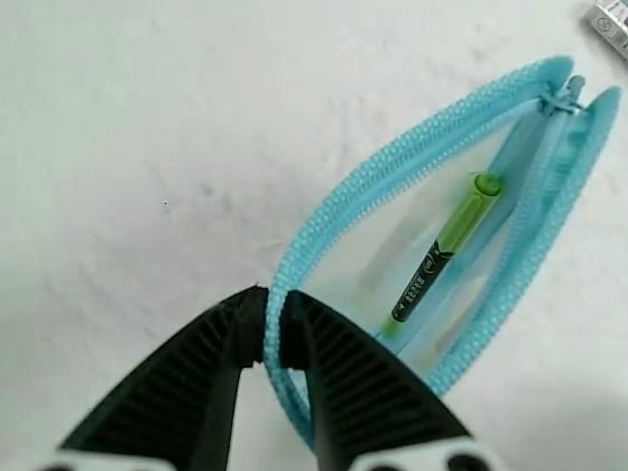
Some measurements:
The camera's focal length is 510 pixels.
distance camera point [208, 279]
Measure in millimeters. 311
Can you tell how far point [468, 415] is from the camera in millimeters? 294
Compared with point [199, 372], is point [592, 328] closer to the camera? Answer yes or no. no
